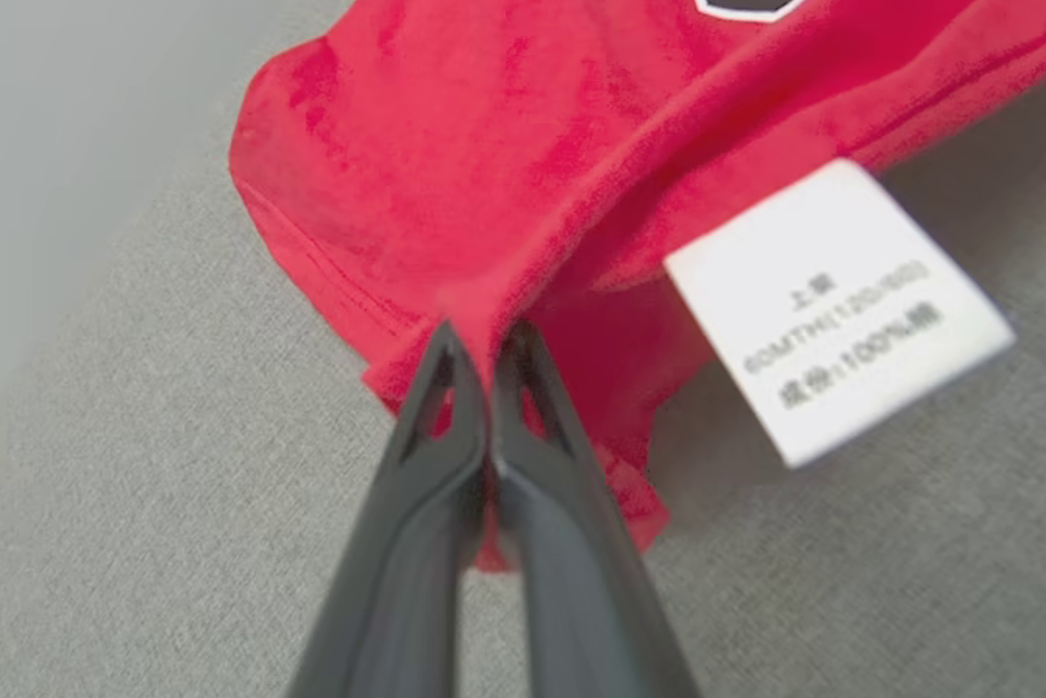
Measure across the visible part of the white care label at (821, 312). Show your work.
True span ≈ 2.8 cm
Edges: (727, 369), (938, 244)
Apparent span = √((938 - 727)² + (369 - 244)²) = 245 px
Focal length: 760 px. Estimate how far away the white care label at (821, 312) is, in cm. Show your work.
Depth = focal length × true span / apparent span = 760 × 2.8 / 245 = 8.7 cm
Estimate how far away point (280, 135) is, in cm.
28.0
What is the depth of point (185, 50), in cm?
64.9
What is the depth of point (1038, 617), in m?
0.137
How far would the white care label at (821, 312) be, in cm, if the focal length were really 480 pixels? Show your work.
Depth = focal length × true span / apparent span = 480 × 2.8 / 245 = 5.5 cm
